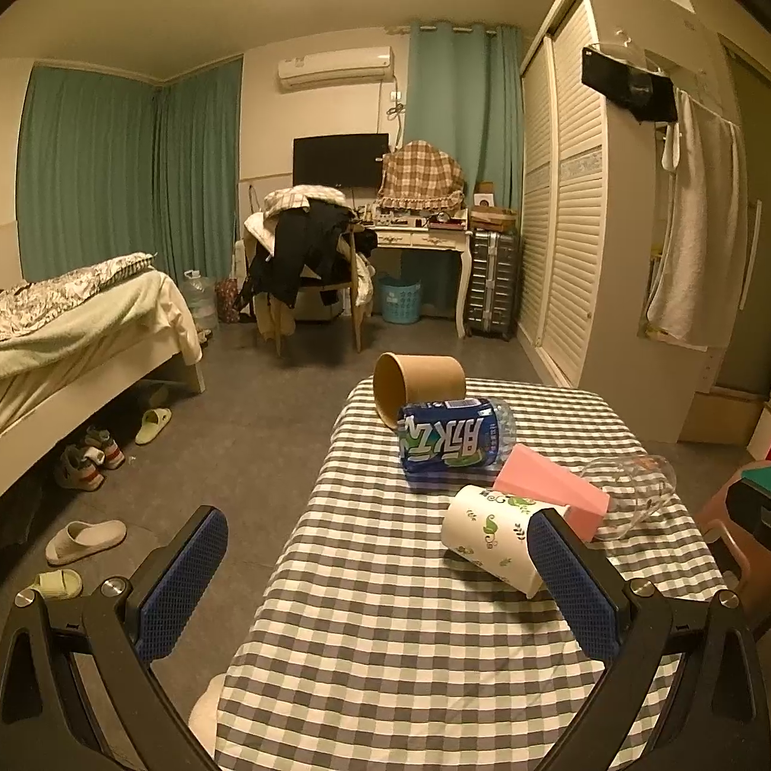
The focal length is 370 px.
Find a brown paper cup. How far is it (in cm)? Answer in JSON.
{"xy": [411, 386], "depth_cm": 39.1}
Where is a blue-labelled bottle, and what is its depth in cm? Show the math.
Location: (467, 432)
Opposite edges: (453, 401), (460, 467)
Apparent span = sqrt((460 - 453)^2 + (467 - 401)^2) = 66 px
Actual span ≈ 6.3 cm
Distance from the camera = focal length * actual span / apparent span = 370 * 6.3 / 66 = 35.3 cm
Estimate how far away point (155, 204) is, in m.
2.605
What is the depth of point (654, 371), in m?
1.118
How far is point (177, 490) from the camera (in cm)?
102.2
